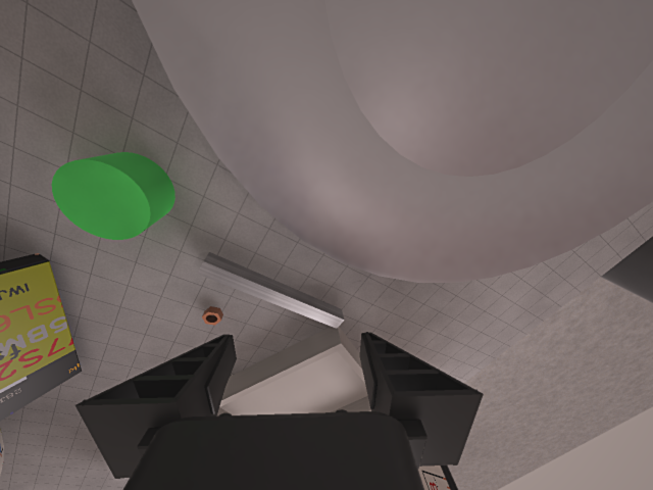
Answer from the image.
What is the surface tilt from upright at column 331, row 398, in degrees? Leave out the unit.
90
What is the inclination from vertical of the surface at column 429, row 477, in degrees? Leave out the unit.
0
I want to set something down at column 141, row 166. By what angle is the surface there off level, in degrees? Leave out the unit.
90
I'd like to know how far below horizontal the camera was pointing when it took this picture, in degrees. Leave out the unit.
61
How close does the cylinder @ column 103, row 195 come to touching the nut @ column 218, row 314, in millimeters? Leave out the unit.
58
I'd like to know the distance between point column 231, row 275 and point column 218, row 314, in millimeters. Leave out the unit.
34
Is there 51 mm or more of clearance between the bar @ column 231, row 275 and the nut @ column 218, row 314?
No.
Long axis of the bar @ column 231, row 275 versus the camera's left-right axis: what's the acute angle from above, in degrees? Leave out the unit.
34
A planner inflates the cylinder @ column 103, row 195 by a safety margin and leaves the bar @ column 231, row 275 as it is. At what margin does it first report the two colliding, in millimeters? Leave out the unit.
26
